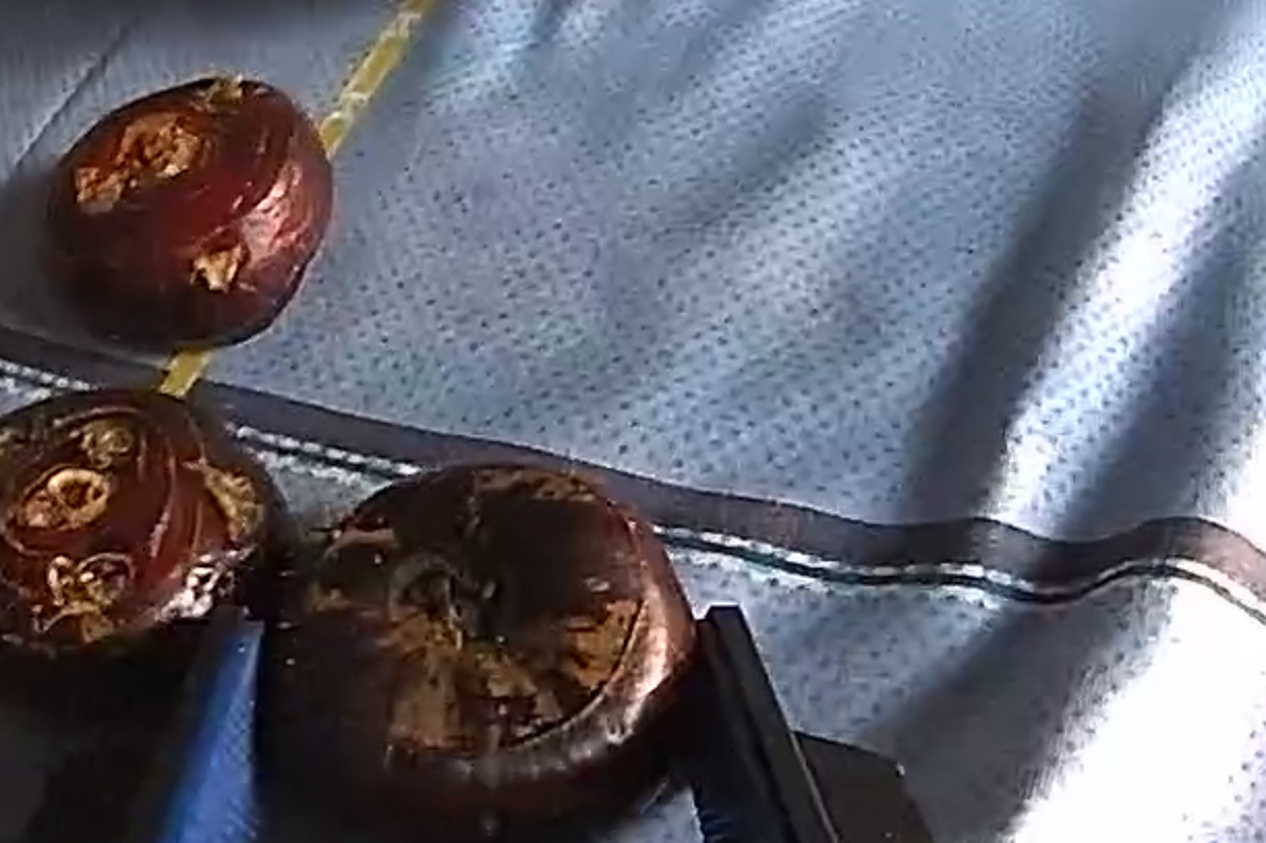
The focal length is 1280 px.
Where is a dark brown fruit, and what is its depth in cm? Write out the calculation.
Pixel: (485, 651)
Opposite edges: (279, 636), (679, 678)
Apparent span = sqrt((679 - 279)^2 + (678 - 636)^2) = 402 px
Real span ≈ 3.7 cm
Distance = focal length * real span / apparent span = 1280 * 3.7 / 402 = 11.8 cm
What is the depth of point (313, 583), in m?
0.120
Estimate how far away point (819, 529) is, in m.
0.139
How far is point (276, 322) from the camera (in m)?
0.171
